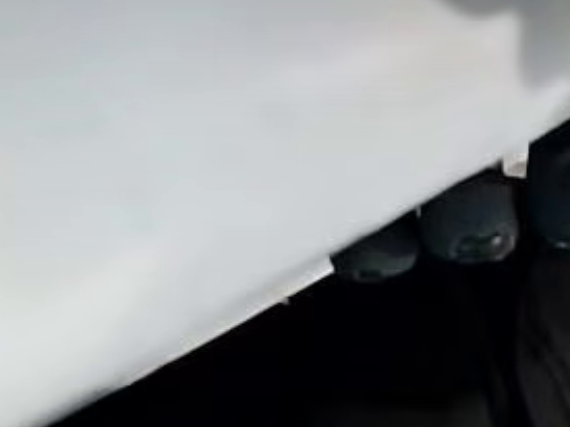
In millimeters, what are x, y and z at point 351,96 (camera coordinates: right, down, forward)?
(6, -12, 63)

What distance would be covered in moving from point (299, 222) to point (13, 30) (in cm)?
2.9

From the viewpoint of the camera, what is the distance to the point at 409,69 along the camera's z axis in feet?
0.21

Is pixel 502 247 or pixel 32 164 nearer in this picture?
pixel 32 164

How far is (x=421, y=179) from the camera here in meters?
0.07

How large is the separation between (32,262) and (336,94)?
0.097 feet

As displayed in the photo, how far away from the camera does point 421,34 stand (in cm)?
6.4

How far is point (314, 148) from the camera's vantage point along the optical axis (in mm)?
64

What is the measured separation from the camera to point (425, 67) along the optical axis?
6.5 centimetres

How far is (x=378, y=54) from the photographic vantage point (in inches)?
2.47

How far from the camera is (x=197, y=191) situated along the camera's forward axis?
0.202ft

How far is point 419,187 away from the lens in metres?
0.07

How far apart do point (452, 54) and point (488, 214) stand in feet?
0.13

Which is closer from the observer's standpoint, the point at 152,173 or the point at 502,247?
the point at 152,173

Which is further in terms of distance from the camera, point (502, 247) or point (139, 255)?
point (502, 247)

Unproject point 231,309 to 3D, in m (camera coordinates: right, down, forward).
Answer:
(-0.005, 0.010, 0.069)

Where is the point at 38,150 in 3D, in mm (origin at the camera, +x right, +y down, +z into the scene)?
(-19, -5, 58)

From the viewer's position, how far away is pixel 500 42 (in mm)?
67

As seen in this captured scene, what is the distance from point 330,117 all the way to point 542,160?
0.164 ft

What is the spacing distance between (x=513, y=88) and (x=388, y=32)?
1.7 cm
